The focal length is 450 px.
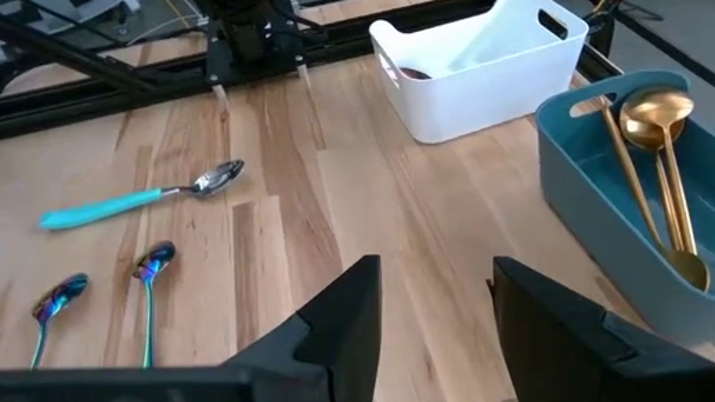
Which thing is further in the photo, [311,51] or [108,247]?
[311,51]

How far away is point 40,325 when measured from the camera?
370 mm

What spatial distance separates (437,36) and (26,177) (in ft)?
1.578

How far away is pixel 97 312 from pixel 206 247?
9.5 centimetres

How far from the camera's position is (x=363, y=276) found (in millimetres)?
91

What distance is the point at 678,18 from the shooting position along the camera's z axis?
2.044m

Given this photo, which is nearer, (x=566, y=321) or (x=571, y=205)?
(x=566, y=321)

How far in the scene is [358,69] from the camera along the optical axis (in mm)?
576

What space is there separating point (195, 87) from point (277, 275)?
32.4 cm

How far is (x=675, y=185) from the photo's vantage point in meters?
0.314

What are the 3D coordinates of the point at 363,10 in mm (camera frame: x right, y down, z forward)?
(10, -293, 684)

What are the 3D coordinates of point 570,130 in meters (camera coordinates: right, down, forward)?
(0.185, -0.061, 0.372)

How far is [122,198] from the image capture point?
45.3cm

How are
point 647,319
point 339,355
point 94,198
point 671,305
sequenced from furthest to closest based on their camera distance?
point 94,198, point 647,319, point 671,305, point 339,355

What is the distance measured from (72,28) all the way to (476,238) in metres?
1.950

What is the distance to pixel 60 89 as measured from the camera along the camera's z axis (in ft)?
1.996

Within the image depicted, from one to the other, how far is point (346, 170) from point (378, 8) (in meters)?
0.354

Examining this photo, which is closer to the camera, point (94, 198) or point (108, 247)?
point (108, 247)

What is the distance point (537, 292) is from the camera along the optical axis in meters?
0.080

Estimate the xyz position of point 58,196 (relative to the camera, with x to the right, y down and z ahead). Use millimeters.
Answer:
(-307, -5, 492)

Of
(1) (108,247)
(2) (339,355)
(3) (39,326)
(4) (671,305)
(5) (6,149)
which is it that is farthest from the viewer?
(5) (6,149)

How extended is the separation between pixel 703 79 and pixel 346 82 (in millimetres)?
1878

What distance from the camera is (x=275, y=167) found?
46.9cm
